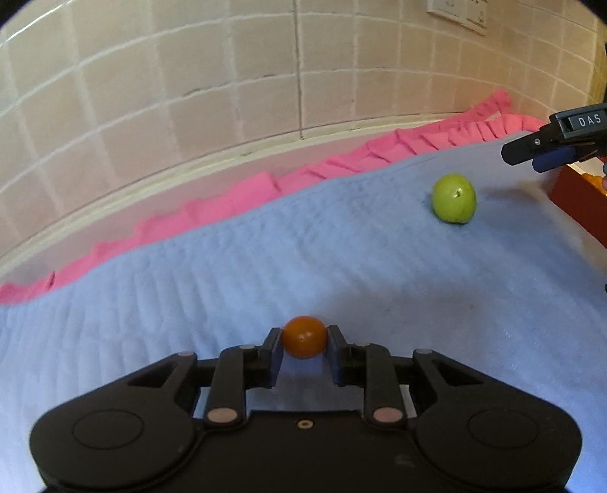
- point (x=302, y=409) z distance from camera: 0.143 meters
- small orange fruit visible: yes
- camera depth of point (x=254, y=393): 0.148 meters
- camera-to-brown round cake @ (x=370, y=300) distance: not visible
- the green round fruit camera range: 0.227 meters
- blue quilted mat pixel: (x=265, y=273)
